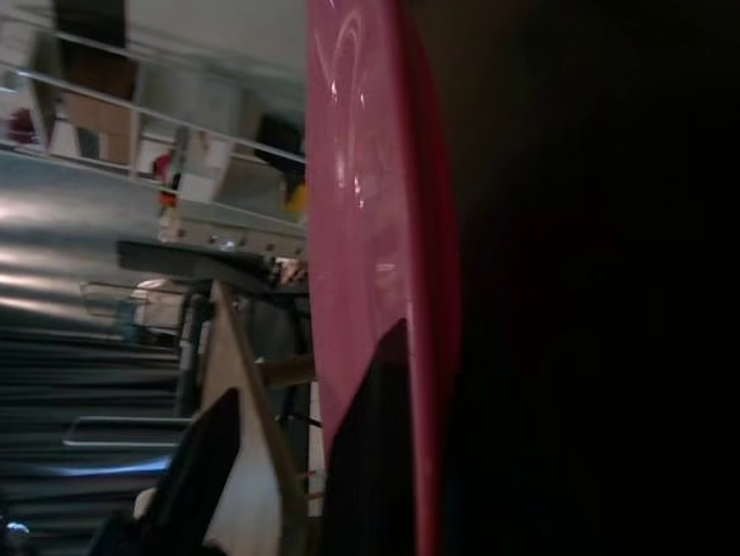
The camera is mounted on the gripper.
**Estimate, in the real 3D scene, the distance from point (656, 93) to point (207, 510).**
Around 25.3 cm.

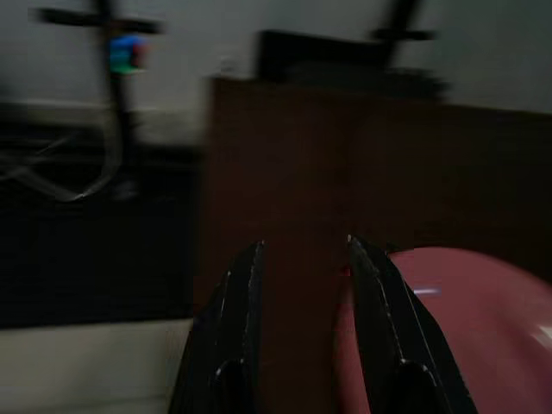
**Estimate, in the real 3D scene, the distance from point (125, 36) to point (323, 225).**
Around 75.0 cm.

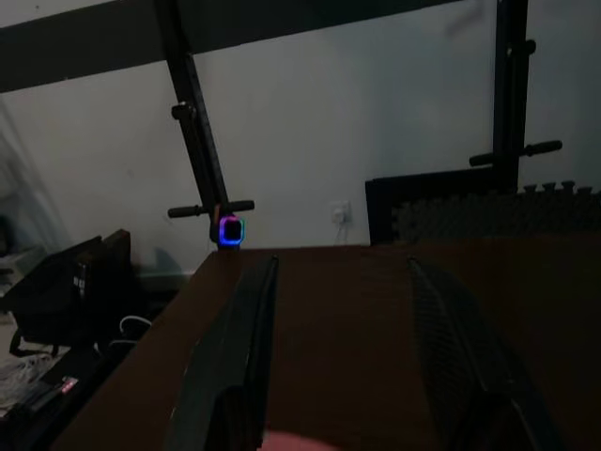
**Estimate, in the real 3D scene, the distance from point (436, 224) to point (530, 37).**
Around 59.4 cm.

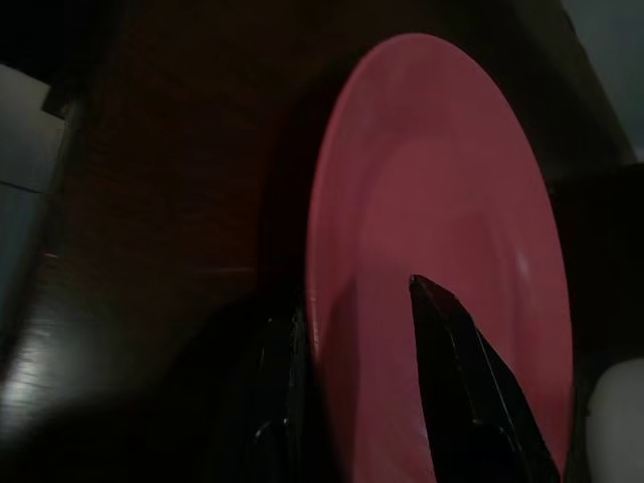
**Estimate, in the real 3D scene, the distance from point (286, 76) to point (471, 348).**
Around 10.7 cm.

